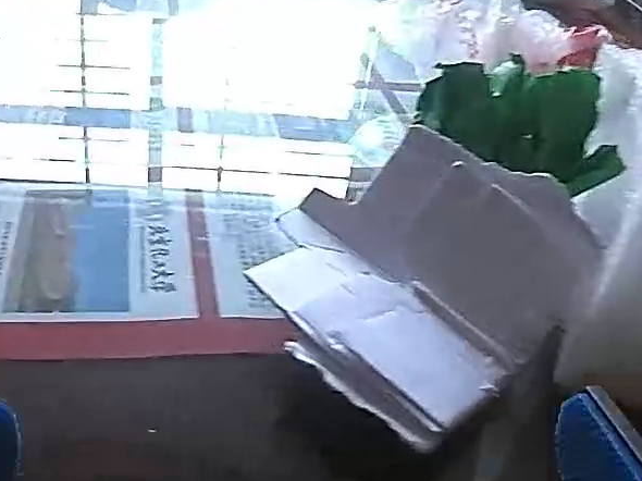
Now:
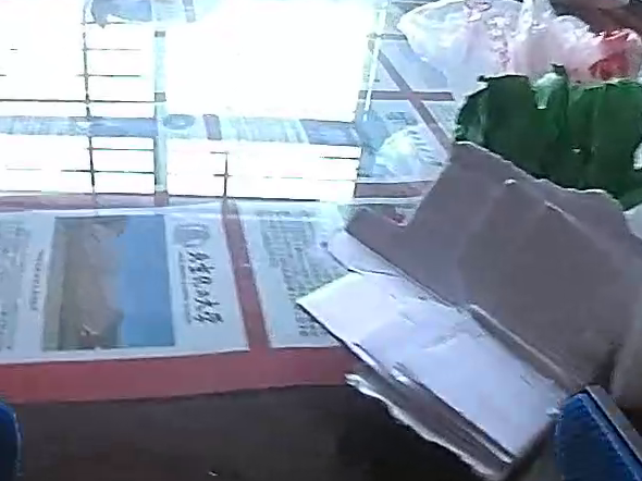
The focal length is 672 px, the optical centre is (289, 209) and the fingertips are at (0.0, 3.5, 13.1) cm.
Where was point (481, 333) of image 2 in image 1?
[422, 308]
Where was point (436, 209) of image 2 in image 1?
[385, 189]
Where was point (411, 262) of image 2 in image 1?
[359, 240]
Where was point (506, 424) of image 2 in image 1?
[438, 396]
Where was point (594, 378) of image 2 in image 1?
[538, 359]
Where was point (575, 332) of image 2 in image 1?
[516, 311]
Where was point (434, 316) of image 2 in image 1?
[376, 290]
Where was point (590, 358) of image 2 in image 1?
[532, 339]
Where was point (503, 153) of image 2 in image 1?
[455, 138]
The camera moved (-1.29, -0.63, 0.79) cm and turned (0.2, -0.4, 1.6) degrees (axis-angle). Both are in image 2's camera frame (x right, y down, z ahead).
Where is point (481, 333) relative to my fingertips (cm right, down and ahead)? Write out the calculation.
In image 1: (422, 308)
Lens distortion: too large to triangulate
Depth ≈ 17.4 cm
Right of the camera ≈ 5.2 cm
Down from the camera ≈ 3.3 cm
Offset = (right, down, depth) - fingertips = (5.2, 3.3, 17.4) - (0.0, 3.5, 13.1) = (5.2, -0.2, 4.3) cm
Would the fingertips close on that exact spot? no
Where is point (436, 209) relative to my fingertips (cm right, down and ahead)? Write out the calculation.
In image 1: (385, 189)
Lens distortion: small
Corrected for the turn = (385, 189) rotated by (-0.2, 0.4, -1.6) degrees = (389, 189)
Shift in x = 389 - 436 = -47 px
Pixels from centre = 389 - 289 = 100 px
Depth = (focal length · move right - pixels from centre · move ahead) / shift = (672 · (-1.29) - 100 · 0.79) / (-47) = (-866.88 - 79) / (-47) = -945.88 / (-47) = 20.1 cm
Right of the camera = (x - centre x) · depth / focal length = (436 - 289) · 20.1 / 672 = 4.4 cm
Down from the camera = (y - centre y) · depth / focal length = (209 - 209) · 20.1 / 672 = 0.0 cm
Offset = (right, down, depth) - fingertips = (4.4, 0.0, 20.1) - (0.0, 3.5, 13.1) = (4.4, -3.5, 7.0) cm
Would the fingertips close on that exact spot? no
